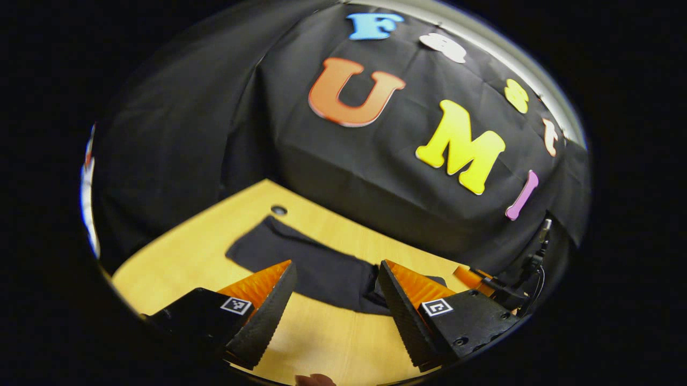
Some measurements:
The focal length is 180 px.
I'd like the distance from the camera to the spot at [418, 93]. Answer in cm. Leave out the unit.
45.7

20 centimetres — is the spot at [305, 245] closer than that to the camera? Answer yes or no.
No

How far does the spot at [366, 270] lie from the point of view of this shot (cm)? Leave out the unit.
38.7

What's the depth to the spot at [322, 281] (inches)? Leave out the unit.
12.5

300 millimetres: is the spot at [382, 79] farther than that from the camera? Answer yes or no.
Yes

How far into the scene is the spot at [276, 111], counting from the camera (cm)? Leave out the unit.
52.6

